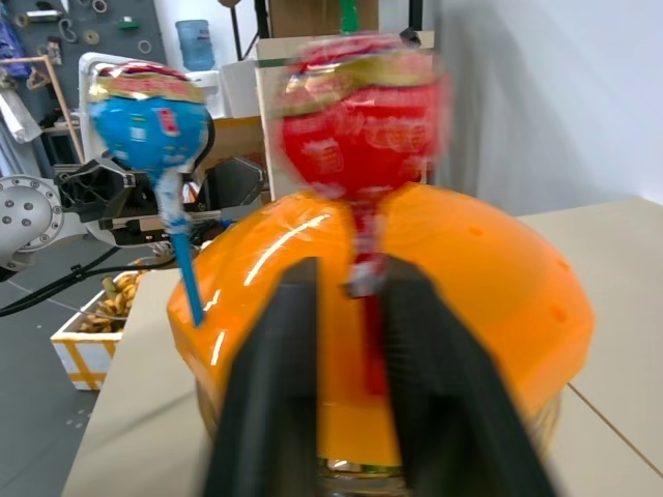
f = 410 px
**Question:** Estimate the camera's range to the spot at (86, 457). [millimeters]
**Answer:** Close to 296 millimeters.

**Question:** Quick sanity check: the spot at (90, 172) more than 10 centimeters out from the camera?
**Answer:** yes

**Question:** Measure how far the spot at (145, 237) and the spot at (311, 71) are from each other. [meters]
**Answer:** Best guess: 0.213 meters.

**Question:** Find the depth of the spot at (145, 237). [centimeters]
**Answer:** Approximately 26.4 centimeters.

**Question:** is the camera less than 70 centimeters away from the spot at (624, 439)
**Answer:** yes

